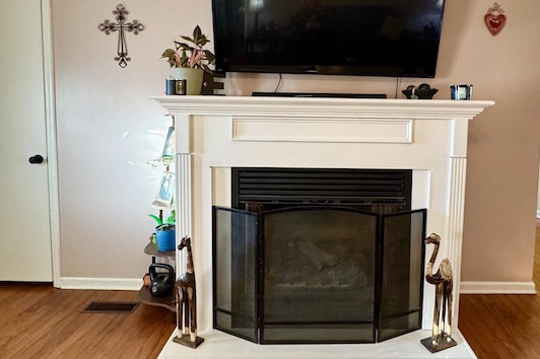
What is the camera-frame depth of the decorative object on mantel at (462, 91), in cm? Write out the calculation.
Edges: (450, 92), (472, 92)
Real size parallel to the image plane: about 11.1 cm
Apparent size = 472 - 450 = 22 px
Focal length: about 460 px
Depth = focal length * real size / apparent size = 460 * 11.1 / 22 = 232.1 cm
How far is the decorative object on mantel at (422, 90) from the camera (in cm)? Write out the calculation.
Edges: (401, 91), (437, 91)
Real size parallel to the image plane: about 19.4 cm
Apparent size = 437 - 401 = 36 px
Depth = focal length * real size / apparent size = 460 * 19.4 / 36 = 247.9 cm
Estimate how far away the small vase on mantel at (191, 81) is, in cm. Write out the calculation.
Edges: (170, 77), (203, 77)
Real size parallel to the image plane: about 16.5 cm
Apparent size = 203 - 170 = 33 px
Depth = focal length * real size / apparent size = 460 * 16.5 / 33 = 230.0 cm
